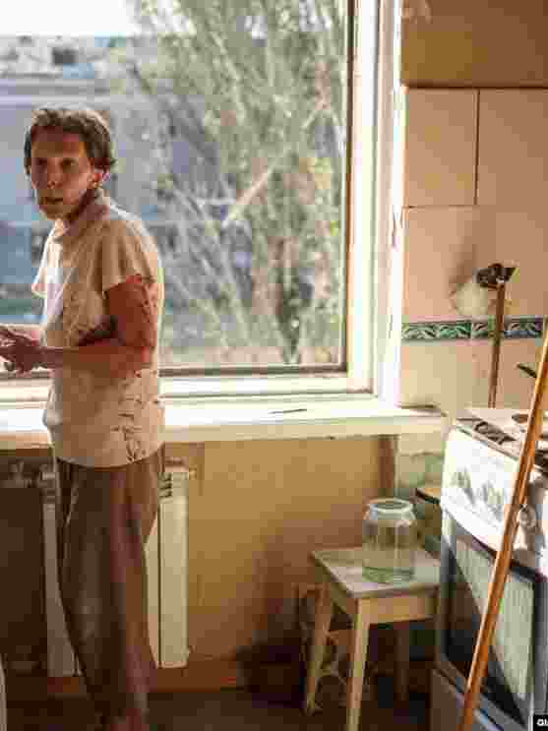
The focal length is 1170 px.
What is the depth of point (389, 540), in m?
2.799
